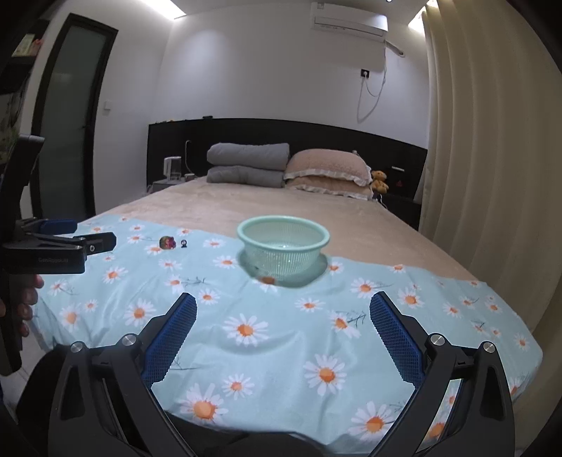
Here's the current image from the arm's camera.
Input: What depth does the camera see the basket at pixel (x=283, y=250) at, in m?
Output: Approximately 0.402m.
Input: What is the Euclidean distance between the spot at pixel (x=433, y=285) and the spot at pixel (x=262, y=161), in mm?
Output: Approximately 1410mm.
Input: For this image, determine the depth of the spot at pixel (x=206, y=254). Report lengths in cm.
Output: Approximately 48.9cm.
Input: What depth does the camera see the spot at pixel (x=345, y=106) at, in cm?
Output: Approximately 175.1cm.
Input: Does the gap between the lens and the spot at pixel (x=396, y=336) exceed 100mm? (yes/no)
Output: No.
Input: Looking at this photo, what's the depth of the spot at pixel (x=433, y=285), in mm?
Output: Approximately 409mm.
